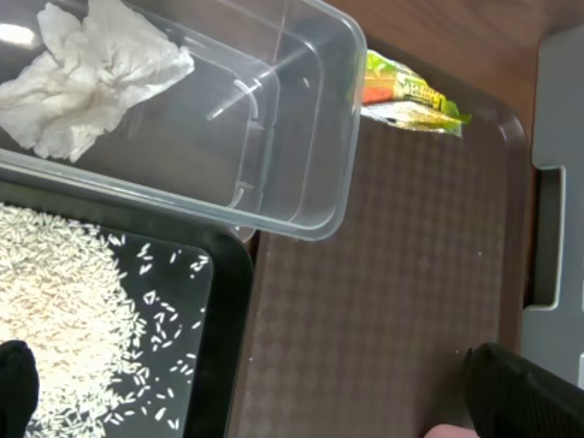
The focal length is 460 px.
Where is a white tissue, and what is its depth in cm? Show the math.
Location: (112, 61)
Edge pixels: (16, 140), (140, 16)
Span in the image = √((140 − 16)² + (140 − 16)²) = 175 px
Actual span ≈ 10.1 cm
Depth = focal length × actual span ÷ span in the image = 460 × 10.1 ÷ 175 = 26.5 cm
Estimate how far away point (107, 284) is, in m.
0.287
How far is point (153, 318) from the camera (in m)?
0.299
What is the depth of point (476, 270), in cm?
44.6
